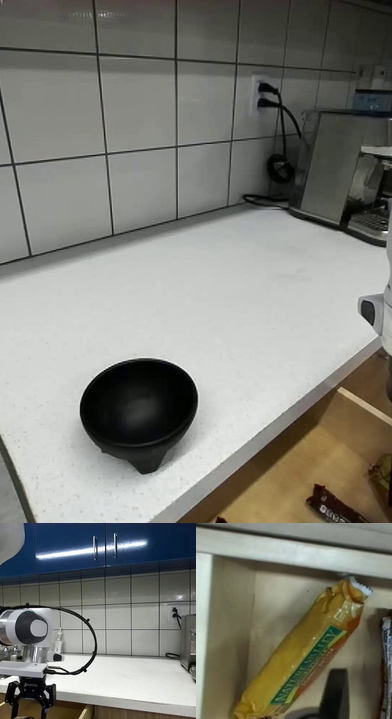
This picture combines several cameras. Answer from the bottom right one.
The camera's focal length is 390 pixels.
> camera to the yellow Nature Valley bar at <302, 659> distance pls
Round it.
About 0.26 m
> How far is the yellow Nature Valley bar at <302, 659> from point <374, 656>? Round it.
About 0.06 m
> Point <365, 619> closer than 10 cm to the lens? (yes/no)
No
